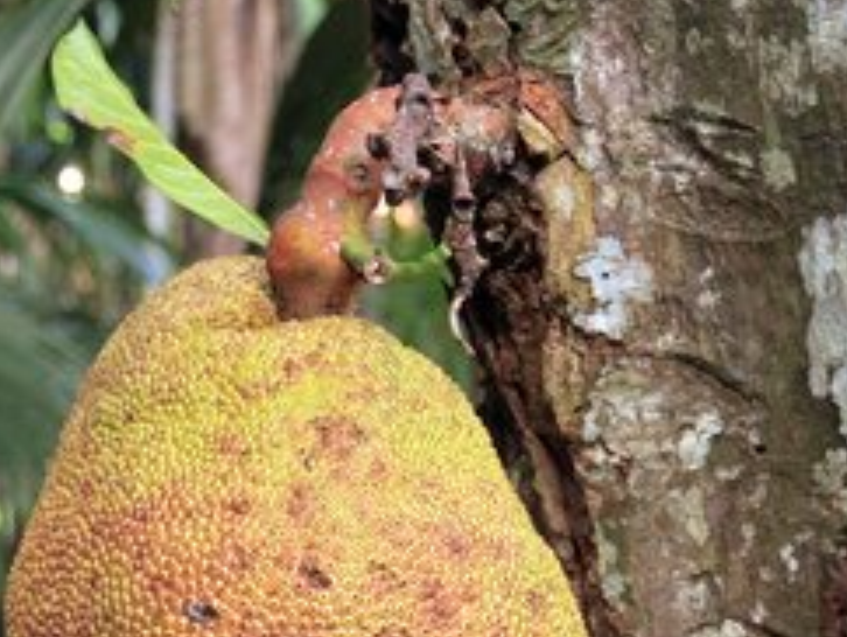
I'd like the distance from the camera to the fruit stem. Round it. 103 cm, roughly.
